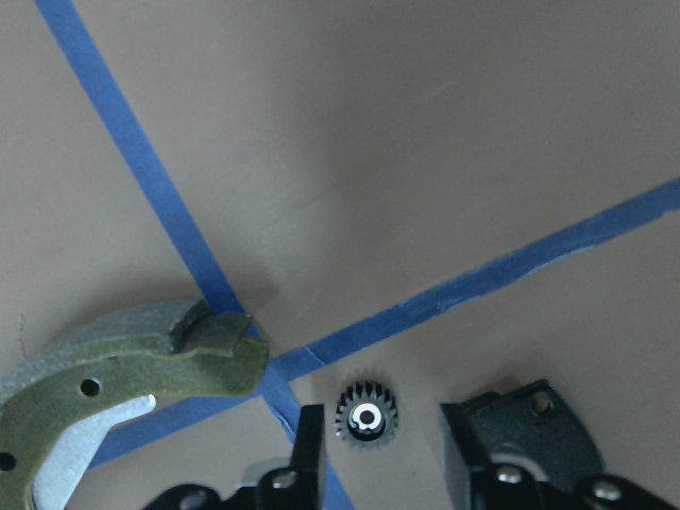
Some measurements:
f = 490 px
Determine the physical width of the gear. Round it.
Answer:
Best guess: 0.02 meters.
